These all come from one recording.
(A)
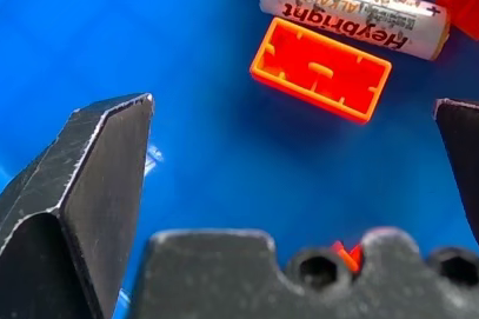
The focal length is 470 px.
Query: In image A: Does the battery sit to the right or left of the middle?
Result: Right
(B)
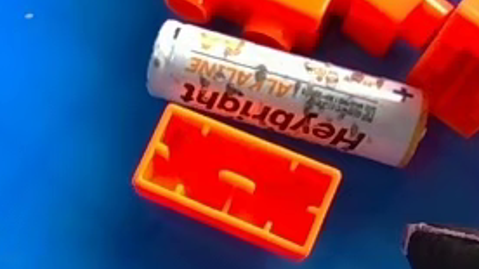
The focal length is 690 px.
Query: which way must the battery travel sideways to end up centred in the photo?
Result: Left
